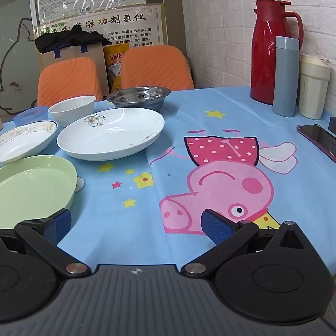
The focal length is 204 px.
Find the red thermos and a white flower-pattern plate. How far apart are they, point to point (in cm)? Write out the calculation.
Red thermos: at (271, 51), depth ~ 37.5 cm
White flower-pattern plate: at (110, 135), depth ~ 35.9 cm
Offset across the image ~ 44.9 cm
Depth offset = 37.5 - 35.9 = 1.6 cm
Straight-line distance = sqrt(offset across the image**2 + depth offset**2) = sqrt(44.9**2 + 1.6**2) = 44.9 cm
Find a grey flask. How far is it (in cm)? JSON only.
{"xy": [286, 76], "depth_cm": 32.0}
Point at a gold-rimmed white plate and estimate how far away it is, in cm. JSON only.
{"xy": [19, 143], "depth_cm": 38.4}
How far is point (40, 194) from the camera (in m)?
0.235
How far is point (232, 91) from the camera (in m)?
0.538
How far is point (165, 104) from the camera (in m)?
0.477
